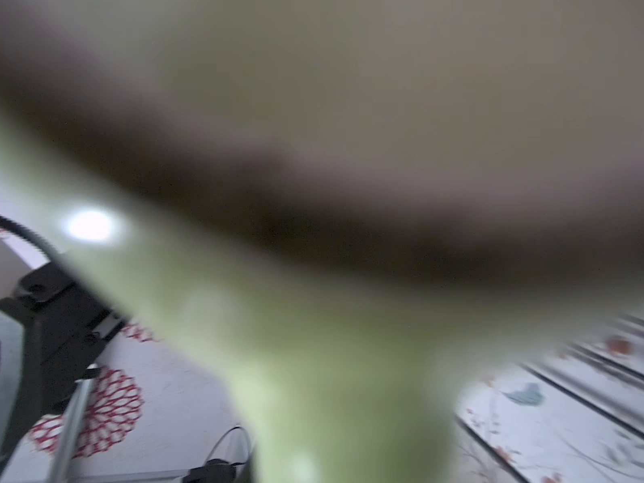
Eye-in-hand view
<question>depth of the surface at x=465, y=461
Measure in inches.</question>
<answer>Depth: 9.2 in.</answer>
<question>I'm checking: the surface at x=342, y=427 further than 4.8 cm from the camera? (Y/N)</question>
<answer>Y</answer>
